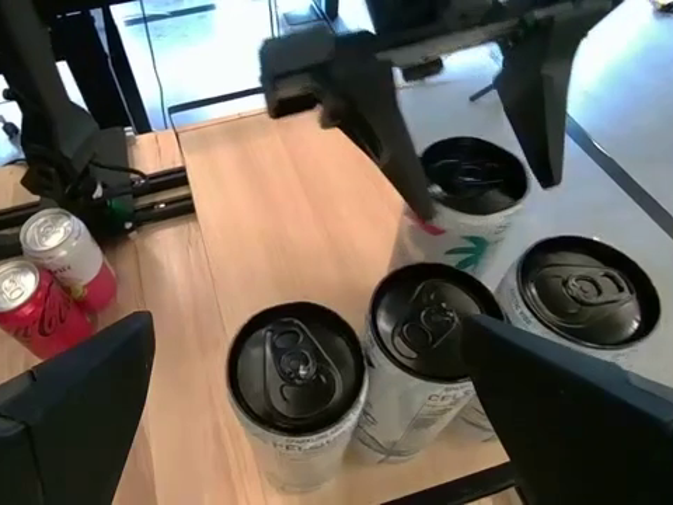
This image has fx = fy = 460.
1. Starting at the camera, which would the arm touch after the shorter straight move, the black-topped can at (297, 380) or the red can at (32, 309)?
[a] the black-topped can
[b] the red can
[a]
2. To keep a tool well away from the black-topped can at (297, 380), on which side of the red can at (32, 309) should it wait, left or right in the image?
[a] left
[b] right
[a]
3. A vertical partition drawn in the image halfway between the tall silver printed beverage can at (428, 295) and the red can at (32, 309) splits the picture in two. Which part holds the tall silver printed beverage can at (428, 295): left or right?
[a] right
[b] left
[a]
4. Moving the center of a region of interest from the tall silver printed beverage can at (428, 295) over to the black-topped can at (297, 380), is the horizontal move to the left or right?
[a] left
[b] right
[a]
